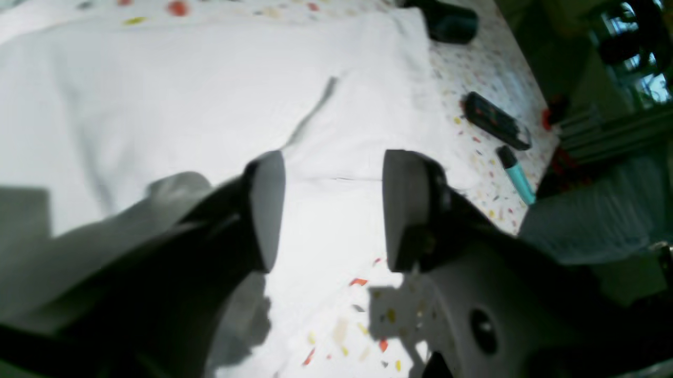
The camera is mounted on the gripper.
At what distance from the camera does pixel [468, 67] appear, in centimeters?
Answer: 47.5
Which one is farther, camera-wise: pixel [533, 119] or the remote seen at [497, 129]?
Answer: pixel [533, 119]
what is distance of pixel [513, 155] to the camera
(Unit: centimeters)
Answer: 46.0
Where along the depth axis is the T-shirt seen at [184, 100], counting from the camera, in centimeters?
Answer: 18.7
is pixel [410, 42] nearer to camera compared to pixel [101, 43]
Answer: Nope
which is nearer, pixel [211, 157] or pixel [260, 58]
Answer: pixel [211, 157]
